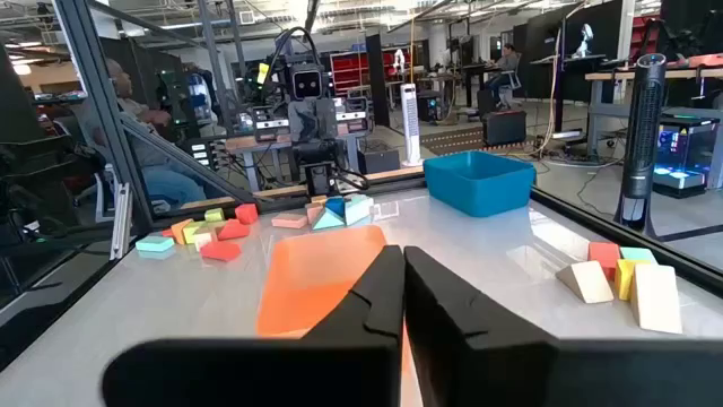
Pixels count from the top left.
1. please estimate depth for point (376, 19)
3776 mm.
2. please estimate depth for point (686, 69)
2289 mm.
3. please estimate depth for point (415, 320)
86 mm.
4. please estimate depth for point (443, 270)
86 mm.
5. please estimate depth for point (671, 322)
318 mm.
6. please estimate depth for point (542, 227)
536 mm.
